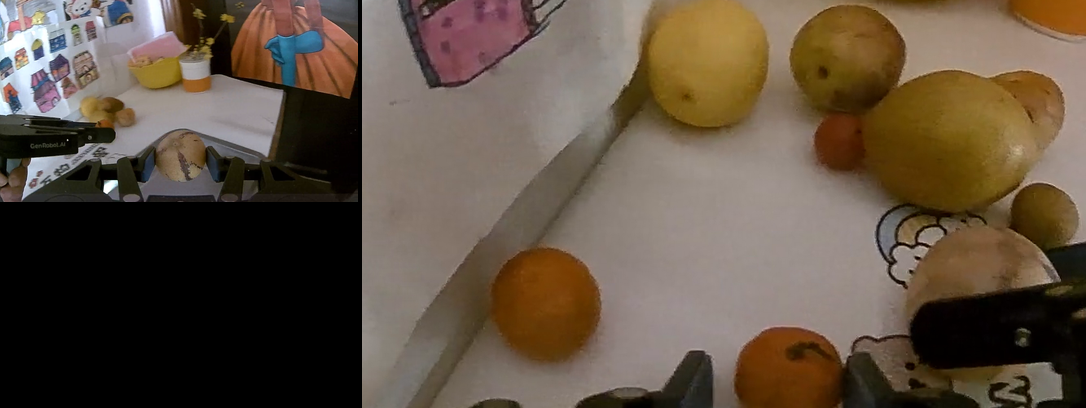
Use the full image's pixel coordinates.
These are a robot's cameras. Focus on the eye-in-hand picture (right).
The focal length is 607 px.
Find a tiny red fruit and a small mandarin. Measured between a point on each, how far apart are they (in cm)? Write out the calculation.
Tiny red fruit: at (839, 143), depth: about 24.6 cm
Small mandarin: at (789, 380), depth: about 14.7 cm
Gap in the image plane: about 7.5 cm
Depth gap = 24.6 - 14.7 = 9.9 cm
Straight-line distance = sqrt(gap in the image plane^2 + depth gap^2) = sqrt(7.5^2 + 9.9^2) = 12.4 cm
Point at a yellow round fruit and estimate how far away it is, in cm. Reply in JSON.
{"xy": [707, 61], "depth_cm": 24.2}
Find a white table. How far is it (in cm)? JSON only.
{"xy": [732, 229], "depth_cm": 22.2}
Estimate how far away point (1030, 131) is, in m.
0.222
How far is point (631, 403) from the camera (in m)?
0.105
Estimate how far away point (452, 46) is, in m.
0.129
